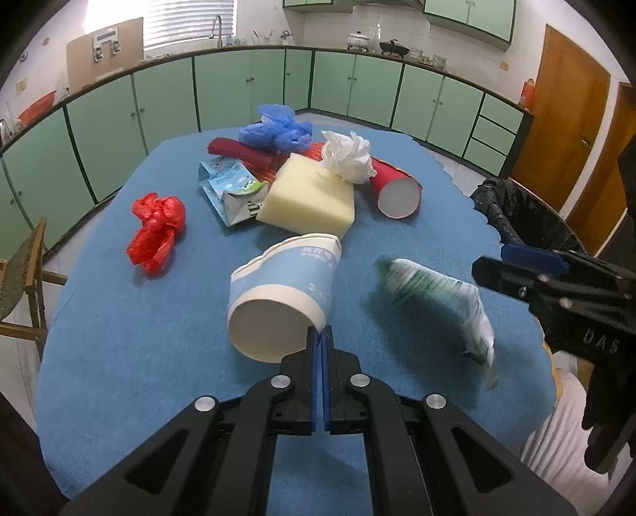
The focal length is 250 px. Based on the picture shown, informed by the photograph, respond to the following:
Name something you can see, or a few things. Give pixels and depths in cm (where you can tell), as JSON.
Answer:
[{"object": "blue carton", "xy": [231, 186]}, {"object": "blue table cover", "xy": [119, 357], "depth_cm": 13.3}]

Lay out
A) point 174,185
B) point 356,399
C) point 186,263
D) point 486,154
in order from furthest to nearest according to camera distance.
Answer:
point 486,154, point 174,185, point 186,263, point 356,399

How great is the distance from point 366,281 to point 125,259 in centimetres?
24.1

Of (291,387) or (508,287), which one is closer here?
(291,387)

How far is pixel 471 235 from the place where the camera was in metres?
0.259

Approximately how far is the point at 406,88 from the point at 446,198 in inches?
78.15

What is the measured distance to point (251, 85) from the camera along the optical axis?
143.9cm

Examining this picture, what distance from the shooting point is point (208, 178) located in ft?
0.828

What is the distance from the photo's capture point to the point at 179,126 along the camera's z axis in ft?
3.935

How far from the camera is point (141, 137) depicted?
101.1 centimetres

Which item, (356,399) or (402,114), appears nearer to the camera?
(356,399)

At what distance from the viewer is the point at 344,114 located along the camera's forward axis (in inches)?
80.35

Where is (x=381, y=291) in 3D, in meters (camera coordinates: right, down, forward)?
(0.052, 0.018, 0.196)

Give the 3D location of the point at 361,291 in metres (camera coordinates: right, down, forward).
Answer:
(0.035, 0.017, 0.195)

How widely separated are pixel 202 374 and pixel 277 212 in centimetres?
13.7

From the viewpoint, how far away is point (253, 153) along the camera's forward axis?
10.04 inches

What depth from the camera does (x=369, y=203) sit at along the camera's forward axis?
0.276m

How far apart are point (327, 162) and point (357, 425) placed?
7.98 inches
